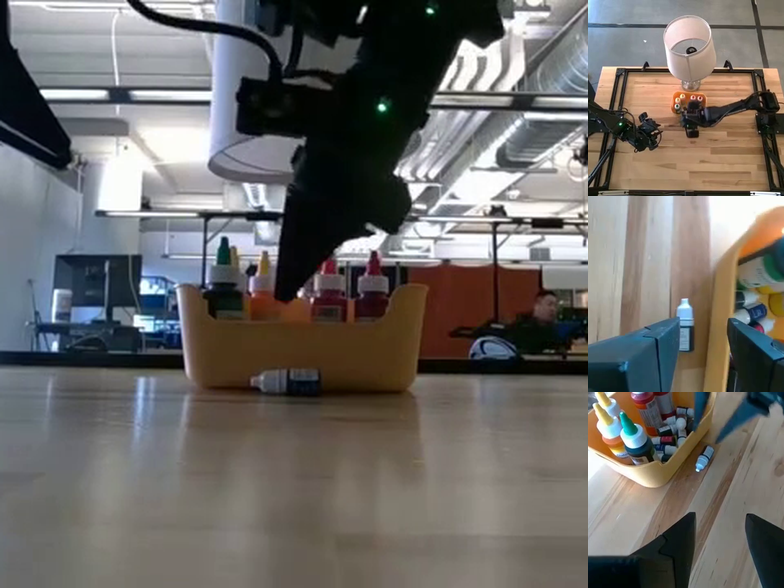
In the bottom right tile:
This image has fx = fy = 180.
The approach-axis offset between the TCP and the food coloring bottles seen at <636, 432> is 4.9 in.
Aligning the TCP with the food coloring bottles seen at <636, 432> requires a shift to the left.
